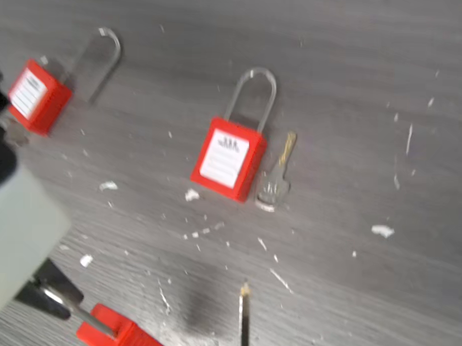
Prompt: For a two-finger grasp, how wide is the white label at (226, 154)?
[A] 2.7 cm
[B] 22.8 cm
[C] 11.2 cm
[D] 5.5 cm
Response: A

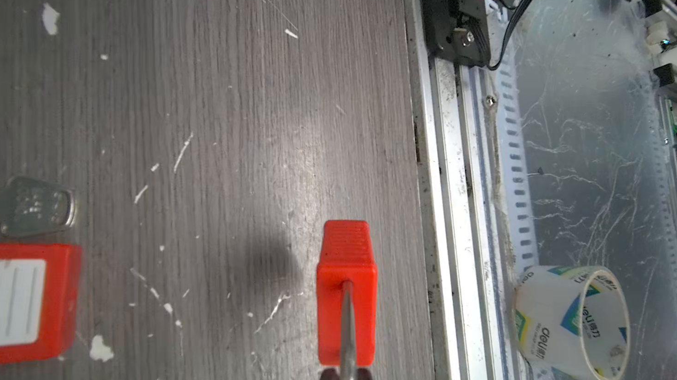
Prompt: For a two-finger grasp, how wide is the tape roll at (569, 304)?
[A] 14.9 cm
[B] 6.6 cm
[C] 9.9 cm
[D] 22.3 cm
Response: C

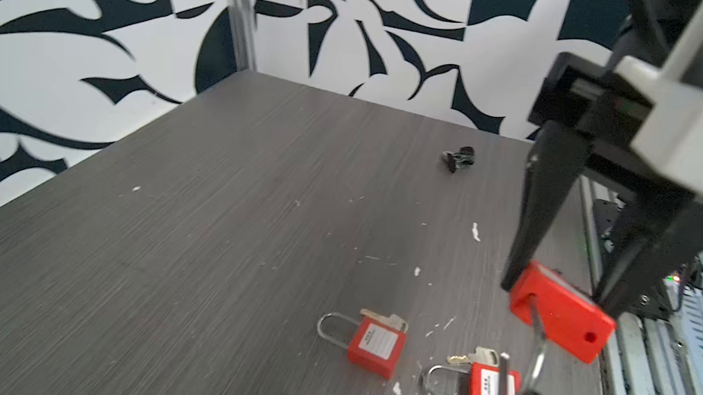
Prompt: For a two-finger grasp, how wide is the red padlock at (579, 326)?
[A] 2.1 cm
[B] 1.1 cm
Response: A

